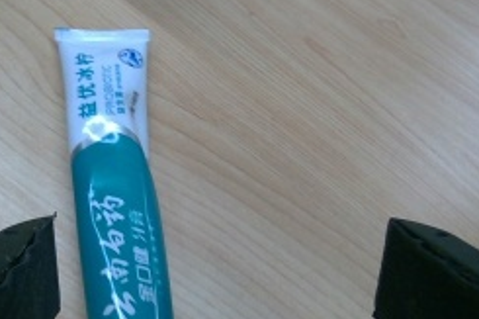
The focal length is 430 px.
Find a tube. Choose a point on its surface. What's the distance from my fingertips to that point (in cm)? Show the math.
Where the fingertips would meet: at (214, 245), depth ≈ 11.2 cm
Tube: at (102, 53), depth ≈ 19.8 cm
Ahead = object depth - fingertip depth = 19.8 - 11.2 = 8.6 cm
Right of the fingertips ≈ -4.5 cm
Down from the fingertips ≈ -8.3 cm
Straight-line distance = sqrt(ahead^2 + right^2 + down^2) = sqrt(8.6^2 + (-4.5)^2 + (-8.3)^2) = 12.8 cm
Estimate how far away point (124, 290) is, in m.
0.151
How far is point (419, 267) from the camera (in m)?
0.082
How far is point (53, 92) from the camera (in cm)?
20.2
